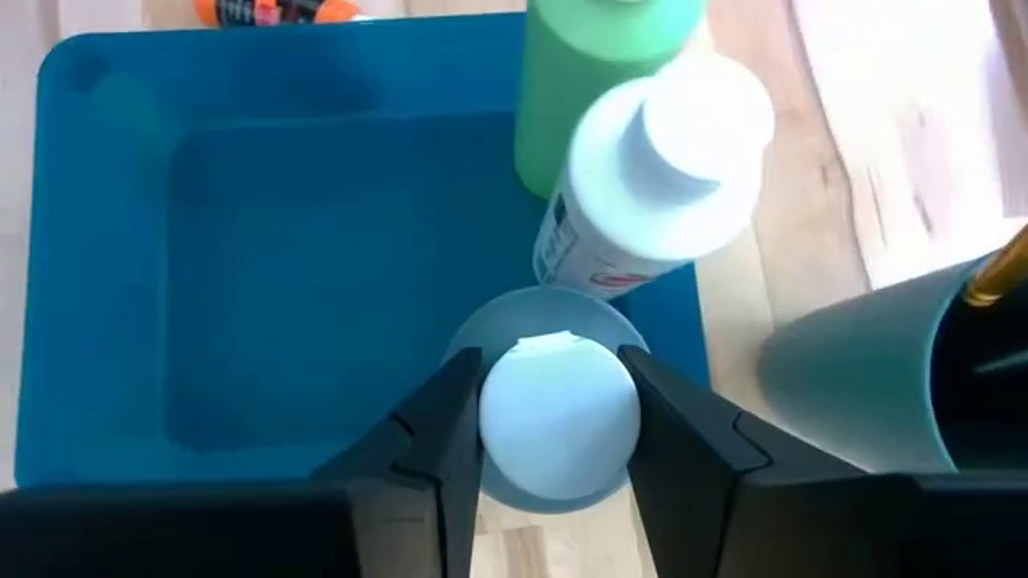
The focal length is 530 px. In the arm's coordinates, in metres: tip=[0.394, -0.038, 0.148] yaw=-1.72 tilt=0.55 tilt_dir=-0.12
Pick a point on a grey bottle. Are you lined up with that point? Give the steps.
Grey bottle: at (558, 421)
Where the gripper would land: (562, 373)
Gap right in the image ≈ -0.003 m
Gap up in the image ≈ -0.009 m
Image right, in the arm's axes = (cos(yaw), sin(yaw)) = (cos(-1.72), sin(-1.72)) = (-0.149, -0.989)
Image up, in the arm's axes = (-sin(yaw), cos(yaw)) = (0.989, -0.149)
Move = gap right × image right + gap up × image up = -0.003 × (-0.149, -0.989) + (-0.009) × (0.989, -0.149) = (-0.008, 0.004) m
New position = tip + move = (0.394, -0.038) + (-0.008, 0.004) = (0.386, -0.034) m
Distance to move = √((-0.008)² + 0.004²) = 0.009 m
Lined up (within 0.02 m)? 0.009 < 0.02, so yes
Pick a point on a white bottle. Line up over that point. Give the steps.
White bottle: at (659, 179)
Where the gripper would land: (562, 373)
Gap right in the image ≈ 0.022 m
Gap up in the image ≈ 0.043 m
Image right, in the arm's axes = (cos(yaw), sin(yaw)) = (cos(-1.72), sin(-1.72)) = (-0.149, -0.989)
Image up, in the arm's axes = (-sin(yaw), cos(yaw)) = (0.989, -0.149)
Move = gap right × image right + gap up × image up = 0.022 × (-0.149, -0.989) + 0.043 × (0.989, -0.149) = (0.039, -0.028) m
New position = tip + move = (0.394, -0.038) + (0.039, -0.028) = (0.433, -0.066) m
Distance to move = √(0.039² + (-0.028)²) = 0.048 m
Lined up before the move (within 0.02 m)? 0.048 ≥ 0.02, so no
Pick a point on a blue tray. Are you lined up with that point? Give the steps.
Blue tray: at (243, 289)
Where the gripper would land: (562, 373)
Gap right in the image ≈ -0.149 m
Gap up in the image ≈ 0.045 m
Image right, in the arm's axes = (cos(yaw), sin(yaw)) = (cos(-1.72), sin(-1.72)) = (-0.149, -0.989)
Image up, in the arm's axes = (-sin(yaw), cos(yaw)) = (0.989, -0.149)
Move = gap right × image right + gap up × image up = -0.149 × (-0.149, -0.989) + 0.045 × (0.989, -0.149) = (0.067, 0.141) m
New position = tip + move = (0.394, -0.038) + (0.067, 0.141) = (0.461, 0.103) m
Distance to move = √(0.067² + 0.141²) = 0.156 m
Lined up (within 0.02 m)? 0.156 ≥ 0.02, so no
